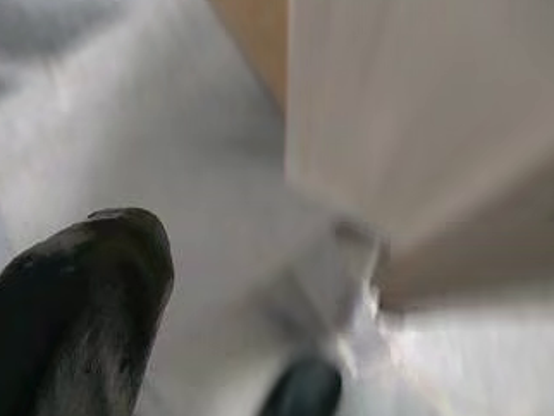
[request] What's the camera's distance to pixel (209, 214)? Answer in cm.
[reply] Roughly 66.4 centimetres
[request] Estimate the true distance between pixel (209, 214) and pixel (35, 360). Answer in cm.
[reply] Roughly 59.9 centimetres
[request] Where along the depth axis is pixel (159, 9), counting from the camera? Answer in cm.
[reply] Roughly 69.7 centimetres
